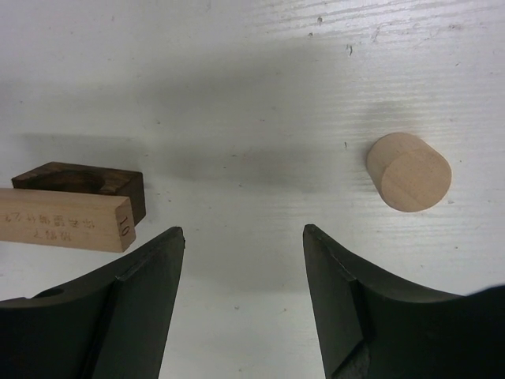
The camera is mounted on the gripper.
- If the gripper swept sideways toward the pale cylinder at pixel column 409, row 172, which of its sides, left or right, would the gripper reach first, as seen from the camera?
- left
- Of two statements, 'the pale cylinder at pixel column 409, row 172 is left of the centre' and 'the pale cylinder at pixel column 409, row 172 is right of the centre', which is false, the second or the first?
- the first
